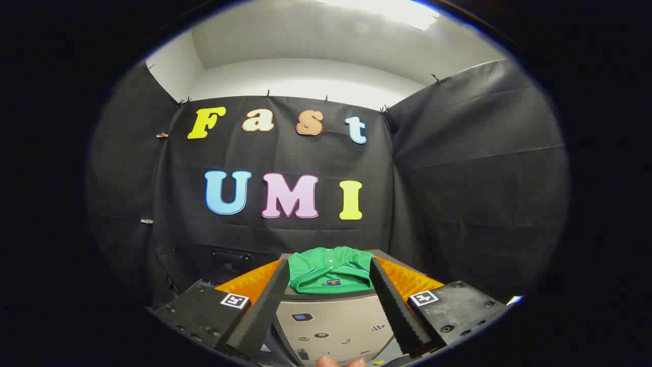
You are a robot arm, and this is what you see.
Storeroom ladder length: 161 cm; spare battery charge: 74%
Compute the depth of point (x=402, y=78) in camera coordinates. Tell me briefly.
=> From where the picture was taken, point (x=402, y=78) is about 175.3 cm away.
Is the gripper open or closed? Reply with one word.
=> Open
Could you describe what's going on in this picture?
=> A wide, round fisheye view shows a space hung with black curtains, with big colourful letters reading "Fast UMI" on the back one. In front, a folded green garment sits near a gripper with two dark jaws, orange parts and black-and-white square markers. Below it is a pale surface with a few stickers, and a couple of fingertips show at the bottom edge.
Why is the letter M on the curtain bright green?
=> The M is actually a pinkish purple, not green.
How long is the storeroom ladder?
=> 161 cm
